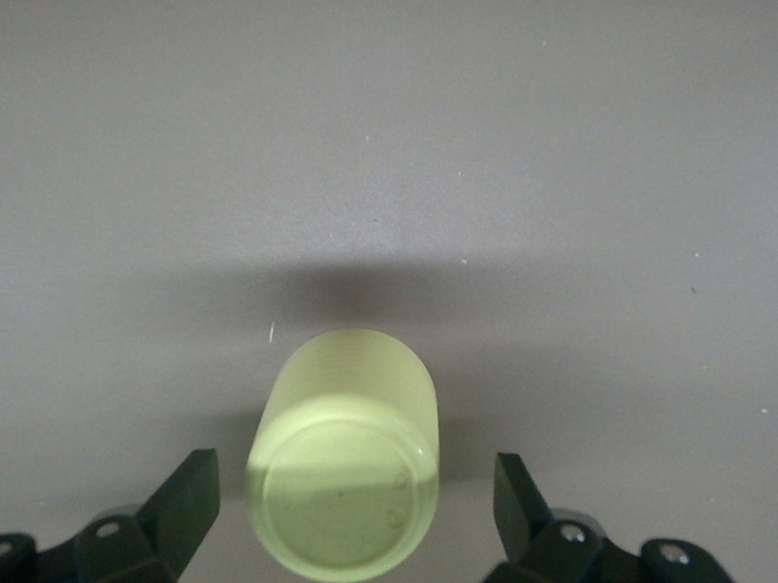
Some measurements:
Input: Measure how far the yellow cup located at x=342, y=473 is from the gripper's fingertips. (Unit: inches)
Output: 1.4 inches
